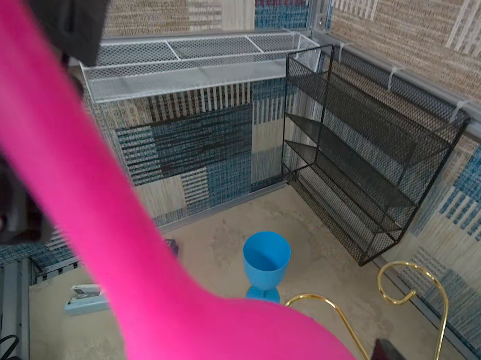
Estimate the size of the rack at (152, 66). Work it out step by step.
Real span ≈ 44.9 cm
Edge pixels: (83, 75), (314, 42)
Span in the image = √((314 - 83)² + (75 - 42)²) = 233 px
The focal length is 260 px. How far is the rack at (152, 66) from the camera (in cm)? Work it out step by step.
Depth = focal length × real span / span in the image = 260 × 44.9 / 233 = 50.1 cm
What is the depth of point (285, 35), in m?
0.594
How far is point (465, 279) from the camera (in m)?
0.529
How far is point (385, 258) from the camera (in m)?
0.691
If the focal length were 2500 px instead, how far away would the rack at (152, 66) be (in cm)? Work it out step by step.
Depth = focal length × real span / span in the image = 2500 × 44.9 / 233 = 481.8 cm
